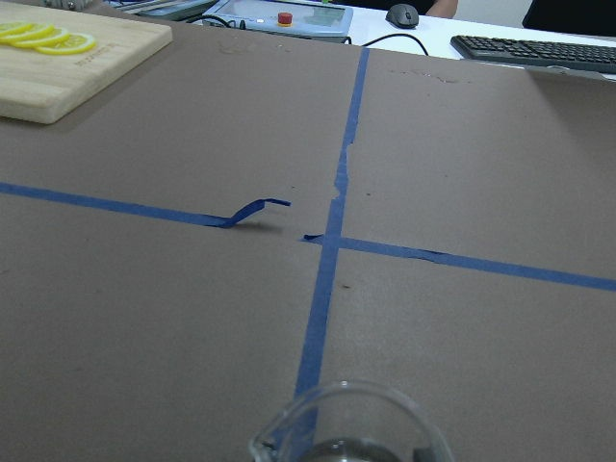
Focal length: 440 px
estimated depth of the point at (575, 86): 55 cm
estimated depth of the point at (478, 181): 35 cm
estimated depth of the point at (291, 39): 58 cm
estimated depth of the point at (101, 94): 41 cm
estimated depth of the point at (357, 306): 24 cm
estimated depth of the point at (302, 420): 18 cm
